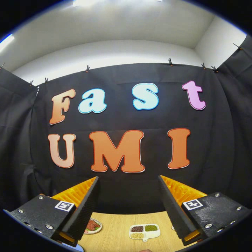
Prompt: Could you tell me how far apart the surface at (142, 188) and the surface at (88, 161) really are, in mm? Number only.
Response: 407

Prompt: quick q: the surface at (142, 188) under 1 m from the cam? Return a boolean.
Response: True

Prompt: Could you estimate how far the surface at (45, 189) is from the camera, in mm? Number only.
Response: 719

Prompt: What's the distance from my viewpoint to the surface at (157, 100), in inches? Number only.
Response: 29

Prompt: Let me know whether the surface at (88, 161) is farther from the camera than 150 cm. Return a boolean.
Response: False

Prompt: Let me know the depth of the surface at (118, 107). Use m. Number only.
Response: 0.75

